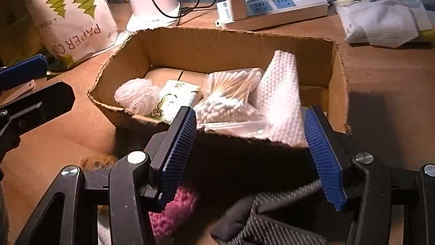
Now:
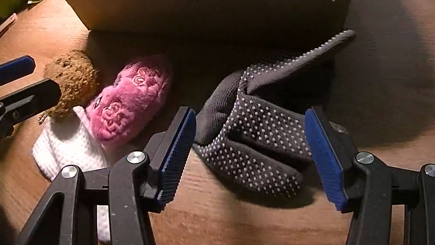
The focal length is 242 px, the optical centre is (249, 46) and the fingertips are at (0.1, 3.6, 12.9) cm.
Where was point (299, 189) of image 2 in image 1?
out of view
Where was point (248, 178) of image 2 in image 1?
out of view
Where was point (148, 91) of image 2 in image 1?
[183, 205]
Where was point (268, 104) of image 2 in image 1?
[272, 221]
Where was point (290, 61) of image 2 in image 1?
[289, 193]
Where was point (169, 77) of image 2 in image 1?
[198, 193]
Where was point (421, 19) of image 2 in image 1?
[405, 130]
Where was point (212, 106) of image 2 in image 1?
[232, 219]
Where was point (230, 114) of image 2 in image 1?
[245, 225]
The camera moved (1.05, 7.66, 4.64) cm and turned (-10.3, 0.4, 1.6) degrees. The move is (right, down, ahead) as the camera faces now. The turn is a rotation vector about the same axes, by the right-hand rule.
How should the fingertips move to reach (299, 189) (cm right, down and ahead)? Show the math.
Match in image 1: out of view, so can't triangulate
Estimated depth ≈ 11.3 cm
Right of the camera ≈ 2.7 cm
Down from the camera ≈ 7.7 cm
From the fingertips = (right, down, depth) − fingertips = (2.7, 7.7, 11.3) − (0.1, 3.6, 12.9) = (2.6, 4.1, -1.6) cm
Between the fingers? no
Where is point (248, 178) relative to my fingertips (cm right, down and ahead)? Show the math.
Match in image 1: out of view, so can't triangulate
Estimated depth ≈ 11.8 cm
Right of the camera ≈ 0.0 cm
Down from the camera ≈ 7.2 cm
From the fingertips = (right, down, depth) − fingertips = (0.0, 7.2, 11.8) − (0.1, 3.6, 12.9) = (-0.1, 3.6, -1.1) cm
Between the fingers? no
